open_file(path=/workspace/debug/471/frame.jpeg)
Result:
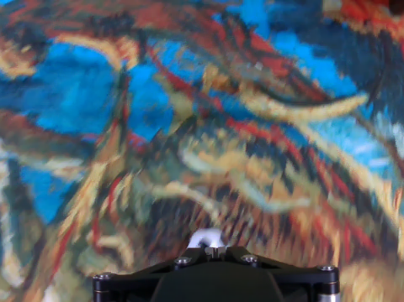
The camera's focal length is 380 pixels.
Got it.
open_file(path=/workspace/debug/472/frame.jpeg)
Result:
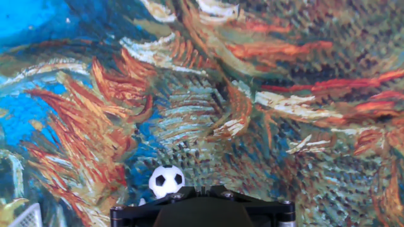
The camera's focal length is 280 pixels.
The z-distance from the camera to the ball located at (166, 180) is 28.8 centimeters.
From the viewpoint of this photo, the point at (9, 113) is 28.6 centimeters away.
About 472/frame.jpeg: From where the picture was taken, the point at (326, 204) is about 32.4 centimeters away.
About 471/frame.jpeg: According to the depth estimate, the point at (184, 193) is 33.4 centimeters from the camera.
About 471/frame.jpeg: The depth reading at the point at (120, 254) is 34.0 centimeters.
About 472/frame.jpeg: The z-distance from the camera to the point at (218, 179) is 31.1 centimeters.
